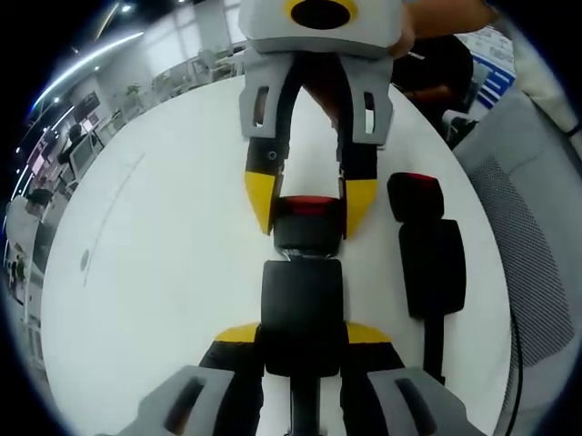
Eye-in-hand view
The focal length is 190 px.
* **depth of point (273,124) (mm):** 105
* **estimated 3D distance, point (353,288) to point (251,161) (mm):** 116
* **camera depth of point (184,216) (mm):** 180
* **proximity winner point (328,273) vs point (353,288):** point (328,273)
* **additional distance point (317,118) beyond point (251,161) (mm):** 137
* **measured distance point (317,118) to point (184,216) (mm):** 227
* **depth of point (292,291) (mm):** 103
